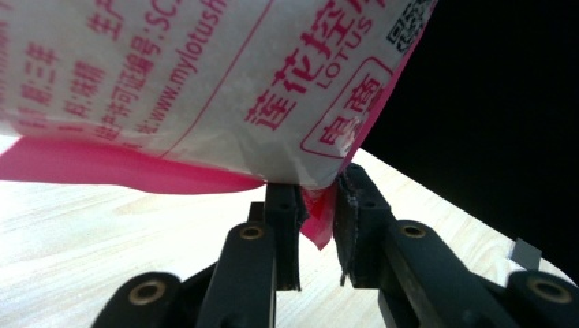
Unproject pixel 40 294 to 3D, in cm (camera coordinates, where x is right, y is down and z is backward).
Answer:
(-10.9, 5.7, -12.9)

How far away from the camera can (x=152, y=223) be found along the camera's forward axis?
6.98 inches

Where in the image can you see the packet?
[317, 219]

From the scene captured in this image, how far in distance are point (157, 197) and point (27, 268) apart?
7.3cm

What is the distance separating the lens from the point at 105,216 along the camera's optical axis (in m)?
0.172

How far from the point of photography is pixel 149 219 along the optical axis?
0.588ft

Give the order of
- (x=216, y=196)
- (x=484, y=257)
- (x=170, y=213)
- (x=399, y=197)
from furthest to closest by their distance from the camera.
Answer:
(x=399, y=197) > (x=484, y=257) > (x=216, y=196) > (x=170, y=213)

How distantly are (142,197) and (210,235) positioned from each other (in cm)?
5.4

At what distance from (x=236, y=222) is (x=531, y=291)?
165 mm

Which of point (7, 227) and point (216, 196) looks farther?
point (216, 196)

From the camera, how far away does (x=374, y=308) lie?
17.0cm

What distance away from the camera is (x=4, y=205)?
0.526ft

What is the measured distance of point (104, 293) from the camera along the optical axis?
0.448 feet

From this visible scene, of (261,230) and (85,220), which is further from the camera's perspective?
(85,220)

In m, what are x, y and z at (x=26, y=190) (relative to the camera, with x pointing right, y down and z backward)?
(-0.154, 0.015, -0.172)

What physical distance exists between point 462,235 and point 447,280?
0.777ft

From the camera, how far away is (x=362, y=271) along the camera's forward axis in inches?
3.09

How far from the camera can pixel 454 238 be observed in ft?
0.816
